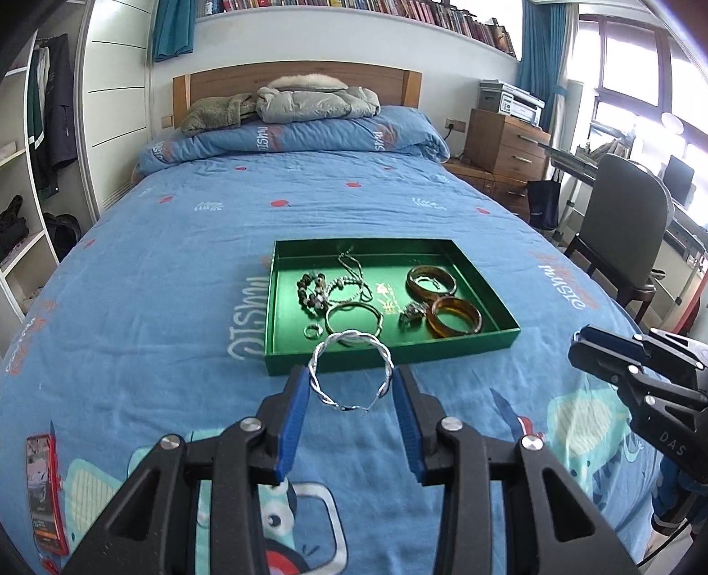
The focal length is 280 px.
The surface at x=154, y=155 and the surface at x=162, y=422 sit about 128 centimetres from each other.
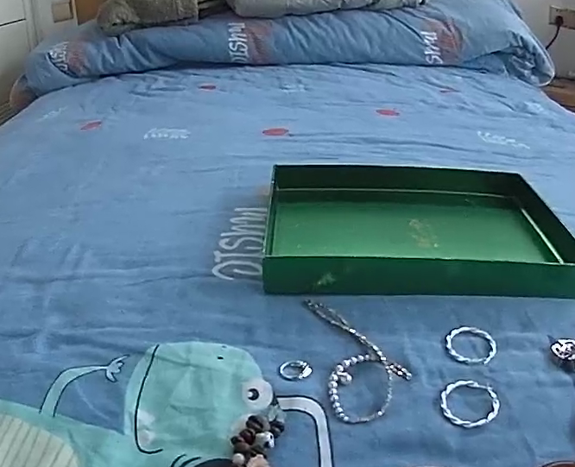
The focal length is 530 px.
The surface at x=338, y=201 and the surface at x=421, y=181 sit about 11 centimetres from each other.
